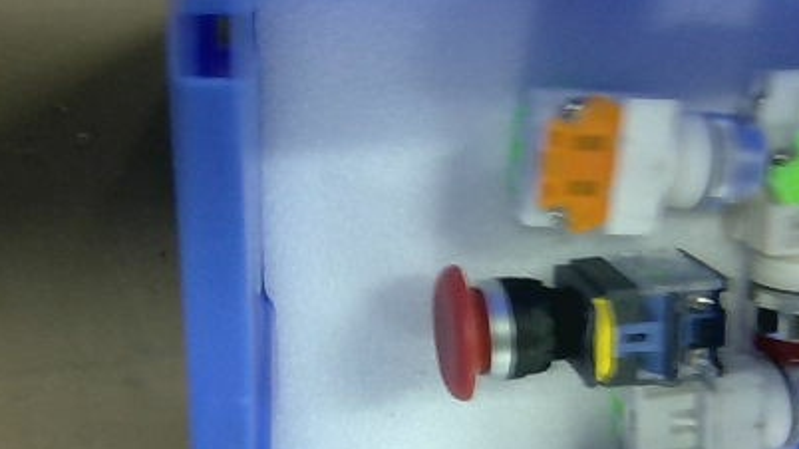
direct distance the white foam liner at <380, 370>–the red mushroom-head button at <460, 332> = 0.053 m
length of the red mushroom-head button at <460, 332> = 0.037 m
